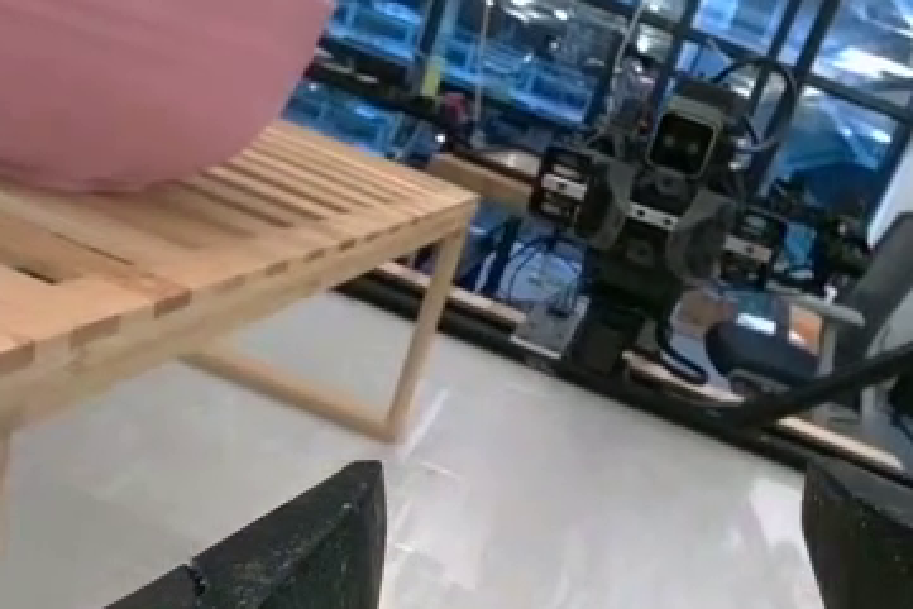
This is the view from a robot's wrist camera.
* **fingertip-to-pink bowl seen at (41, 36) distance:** 16.7 centimetres
